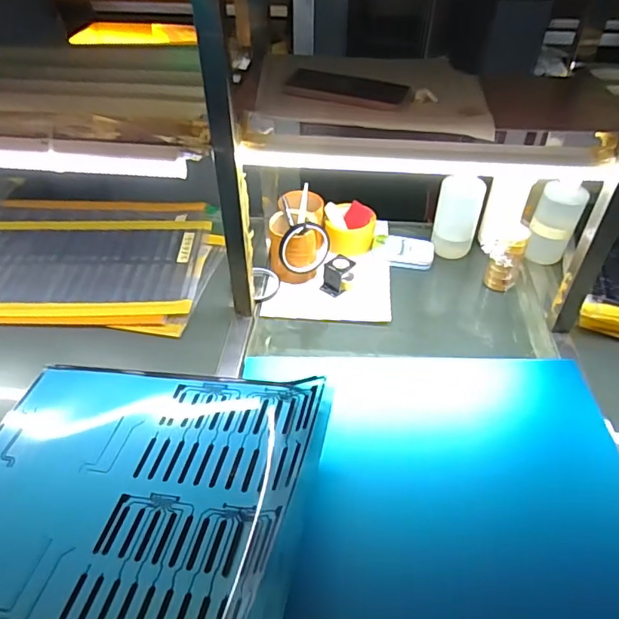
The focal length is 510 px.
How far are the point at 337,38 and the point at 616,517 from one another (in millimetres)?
1544

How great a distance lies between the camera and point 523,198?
92.9 centimetres

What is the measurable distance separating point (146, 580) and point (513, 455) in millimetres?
484

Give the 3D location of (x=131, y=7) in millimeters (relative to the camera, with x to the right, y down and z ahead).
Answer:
(-641, -1091, 1824)

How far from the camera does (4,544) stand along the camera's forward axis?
0.55 meters

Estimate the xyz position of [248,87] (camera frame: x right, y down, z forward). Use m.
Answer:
(-0.089, -0.325, 0.739)

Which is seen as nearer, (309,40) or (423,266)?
(423,266)

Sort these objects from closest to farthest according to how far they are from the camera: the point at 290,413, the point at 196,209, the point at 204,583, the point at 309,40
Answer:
the point at 204,583, the point at 290,413, the point at 196,209, the point at 309,40

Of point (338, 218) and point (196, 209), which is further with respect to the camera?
point (196, 209)

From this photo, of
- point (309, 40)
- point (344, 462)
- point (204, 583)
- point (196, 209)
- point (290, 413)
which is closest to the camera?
point (204, 583)

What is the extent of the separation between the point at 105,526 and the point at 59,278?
1.735 ft

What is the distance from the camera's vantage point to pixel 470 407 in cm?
72.4

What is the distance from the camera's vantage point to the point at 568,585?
1.980 ft

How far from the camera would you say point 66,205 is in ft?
3.54

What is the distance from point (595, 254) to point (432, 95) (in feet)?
1.06

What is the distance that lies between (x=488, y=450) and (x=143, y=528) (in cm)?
45.7

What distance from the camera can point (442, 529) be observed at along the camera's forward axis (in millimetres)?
690

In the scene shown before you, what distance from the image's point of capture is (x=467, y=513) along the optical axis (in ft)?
2.25

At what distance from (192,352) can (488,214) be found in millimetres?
605

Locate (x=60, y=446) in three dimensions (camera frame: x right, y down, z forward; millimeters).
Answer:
(-314, 172, 636)

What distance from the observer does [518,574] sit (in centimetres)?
63.6

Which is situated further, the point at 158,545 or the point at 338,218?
the point at 338,218

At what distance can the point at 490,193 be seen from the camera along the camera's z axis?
94.2 centimetres
